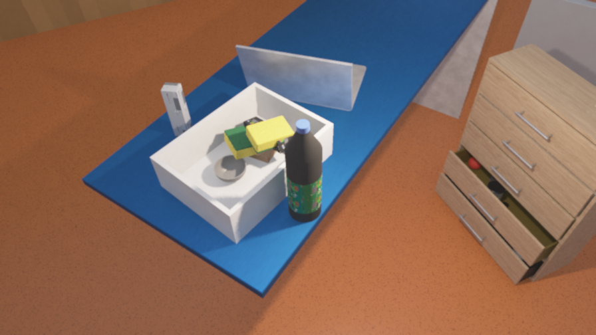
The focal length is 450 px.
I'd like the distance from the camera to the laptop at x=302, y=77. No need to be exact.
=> around 4 feet
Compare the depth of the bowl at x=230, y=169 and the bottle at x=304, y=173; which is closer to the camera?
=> the bottle
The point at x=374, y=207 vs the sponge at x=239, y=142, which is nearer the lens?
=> the sponge at x=239, y=142
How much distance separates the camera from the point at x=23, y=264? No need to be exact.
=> around 7 feet
